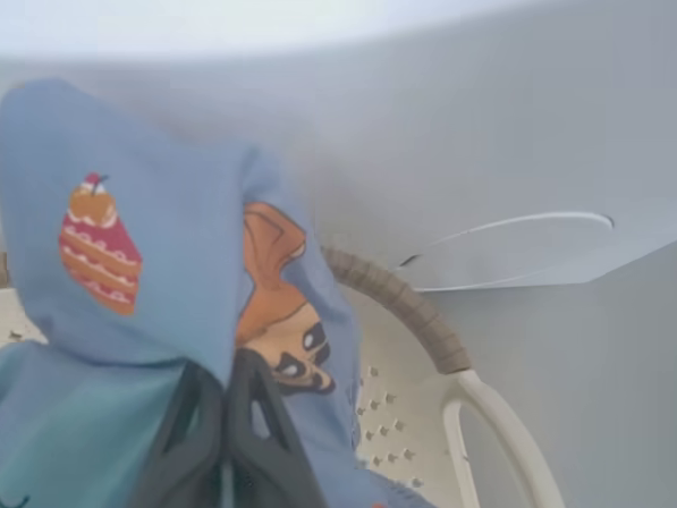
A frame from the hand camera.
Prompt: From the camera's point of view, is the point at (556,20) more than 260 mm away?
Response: No

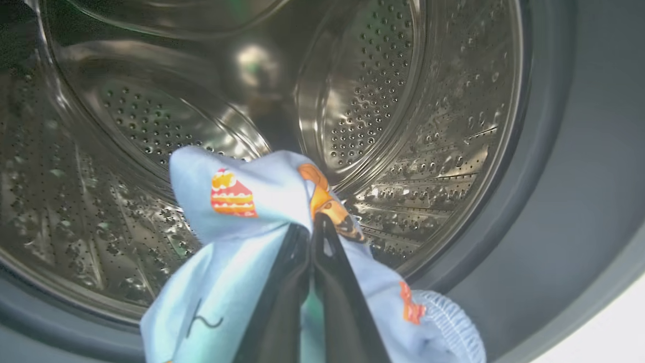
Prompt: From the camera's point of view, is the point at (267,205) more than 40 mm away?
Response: Yes

